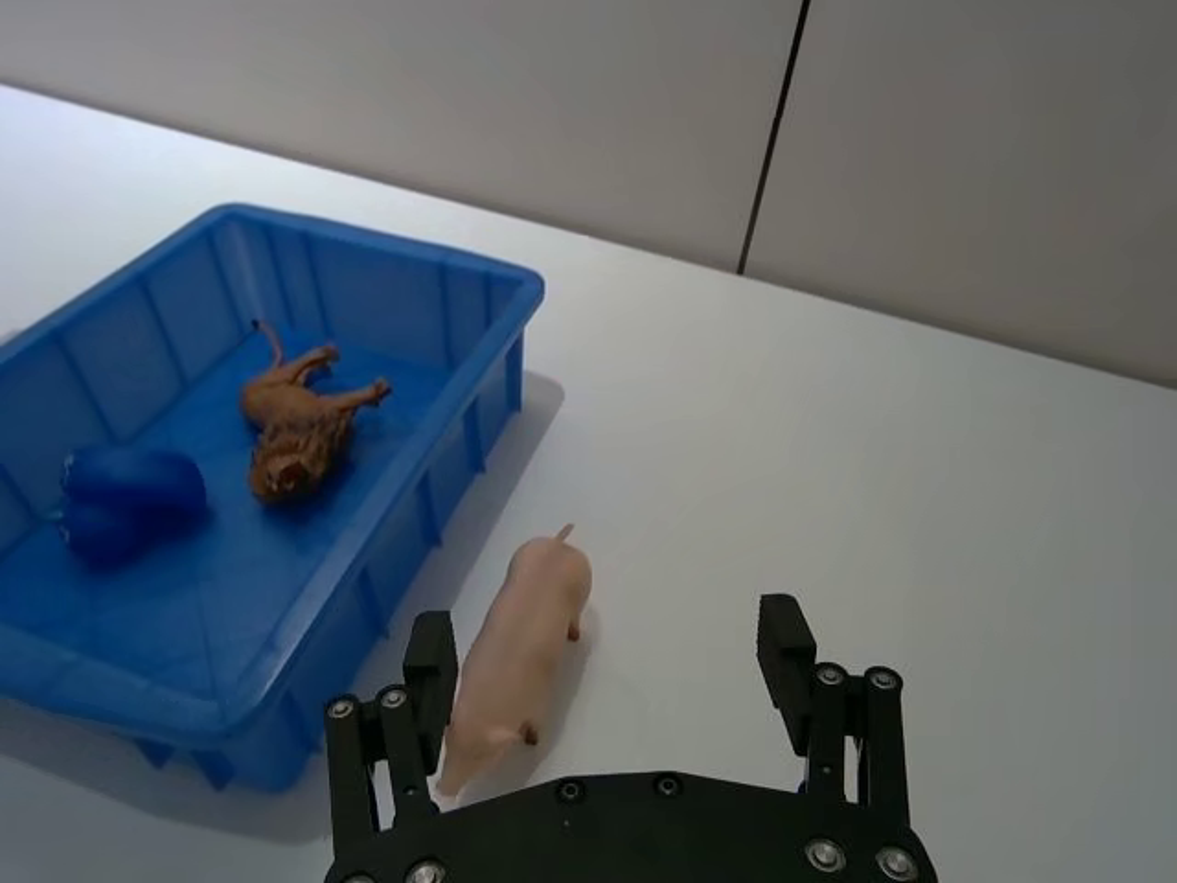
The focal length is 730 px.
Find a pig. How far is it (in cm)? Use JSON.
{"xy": [521, 655], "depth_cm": 23.0}
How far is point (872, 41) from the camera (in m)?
0.385
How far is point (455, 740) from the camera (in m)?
0.213
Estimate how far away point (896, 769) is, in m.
0.132
